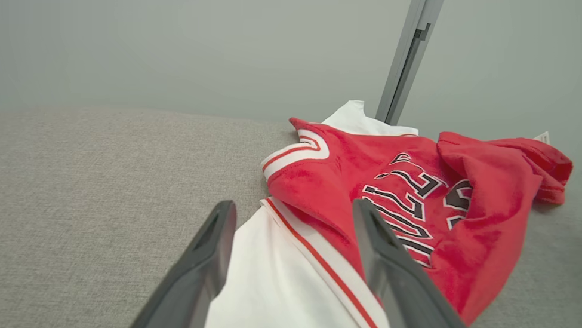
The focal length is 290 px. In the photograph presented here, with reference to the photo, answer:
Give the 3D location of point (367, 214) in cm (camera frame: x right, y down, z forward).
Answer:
(2.4, 1.6, 9.2)

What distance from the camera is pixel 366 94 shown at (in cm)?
69.6

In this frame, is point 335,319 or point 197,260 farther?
point 335,319

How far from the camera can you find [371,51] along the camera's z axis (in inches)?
25.34

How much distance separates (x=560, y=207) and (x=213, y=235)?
1.280ft

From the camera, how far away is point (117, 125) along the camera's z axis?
0.352m

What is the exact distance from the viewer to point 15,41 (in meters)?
0.590

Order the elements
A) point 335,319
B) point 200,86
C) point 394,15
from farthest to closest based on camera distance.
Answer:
point 200,86 > point 394,15 > point 335,319

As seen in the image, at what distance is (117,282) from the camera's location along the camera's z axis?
0.176 meters

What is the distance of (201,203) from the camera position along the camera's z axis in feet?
0.791

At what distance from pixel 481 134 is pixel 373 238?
0.837 meters

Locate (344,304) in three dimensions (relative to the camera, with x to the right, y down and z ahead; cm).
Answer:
(3.2, 8.4, 17.4)

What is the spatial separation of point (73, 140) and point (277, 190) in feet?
0.768

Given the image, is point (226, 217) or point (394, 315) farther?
point (226, 217)

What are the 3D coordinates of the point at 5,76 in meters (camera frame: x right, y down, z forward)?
(-0.609, -0.188, 0.625)

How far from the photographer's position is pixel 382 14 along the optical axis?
60.4 cm

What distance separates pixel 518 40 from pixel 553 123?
0.277 meters

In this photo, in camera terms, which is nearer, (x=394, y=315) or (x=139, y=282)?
(x=394, y=315)

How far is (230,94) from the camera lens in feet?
2.228

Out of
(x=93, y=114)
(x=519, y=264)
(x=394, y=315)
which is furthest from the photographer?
(x=93, y=114)

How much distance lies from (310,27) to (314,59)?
65mm

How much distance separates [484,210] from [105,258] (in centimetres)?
26.3

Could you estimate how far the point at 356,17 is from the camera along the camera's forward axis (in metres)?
0.605
